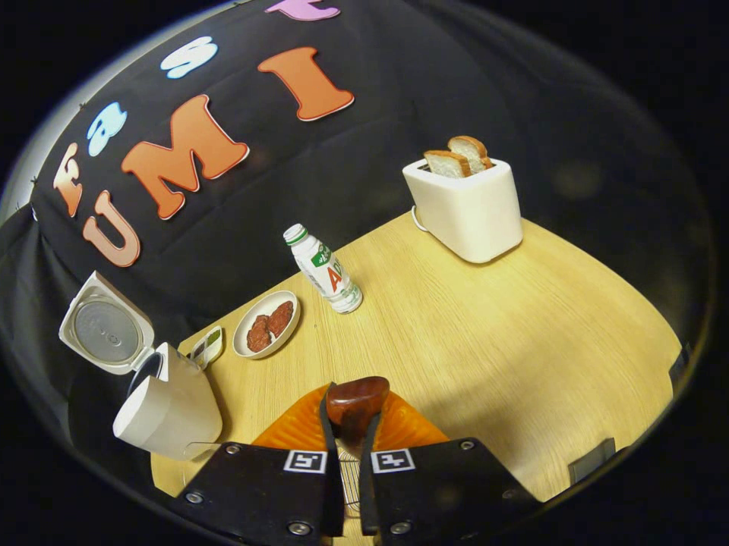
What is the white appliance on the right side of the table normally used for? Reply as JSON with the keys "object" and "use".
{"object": "toaster", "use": "toasting slices of bread"}

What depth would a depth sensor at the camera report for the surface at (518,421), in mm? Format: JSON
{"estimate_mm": 162}

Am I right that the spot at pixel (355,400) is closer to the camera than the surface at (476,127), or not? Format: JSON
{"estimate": true}

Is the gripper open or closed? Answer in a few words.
Closed on an object

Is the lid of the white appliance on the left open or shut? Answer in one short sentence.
The lid is open.

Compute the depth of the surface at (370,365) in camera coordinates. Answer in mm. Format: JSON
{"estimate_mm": 318}

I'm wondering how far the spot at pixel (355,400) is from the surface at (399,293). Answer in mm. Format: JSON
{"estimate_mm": 321}

